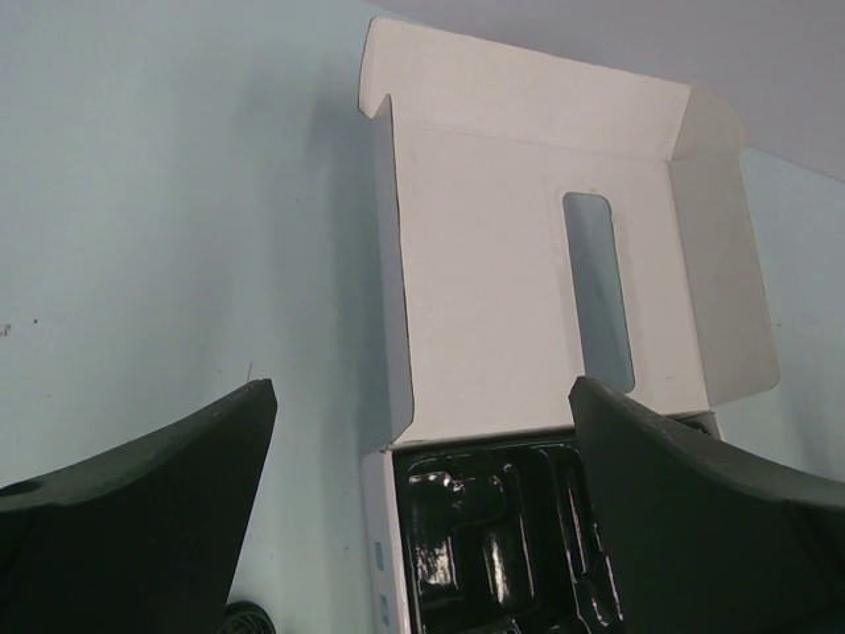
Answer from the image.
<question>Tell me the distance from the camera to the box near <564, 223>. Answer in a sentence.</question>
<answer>The box near <564, 223> sits about 37.7 centimetres away.</answer>
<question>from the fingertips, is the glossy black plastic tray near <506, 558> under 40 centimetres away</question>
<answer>Yes.</answer>
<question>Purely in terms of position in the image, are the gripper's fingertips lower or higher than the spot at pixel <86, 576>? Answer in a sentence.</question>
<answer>The gripper's fingertips are higher in the image.</answer>
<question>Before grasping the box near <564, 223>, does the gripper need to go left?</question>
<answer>No.</answer>
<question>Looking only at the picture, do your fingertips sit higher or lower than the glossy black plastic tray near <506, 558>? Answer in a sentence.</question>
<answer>The fingertips are higher in the picture.</answer>
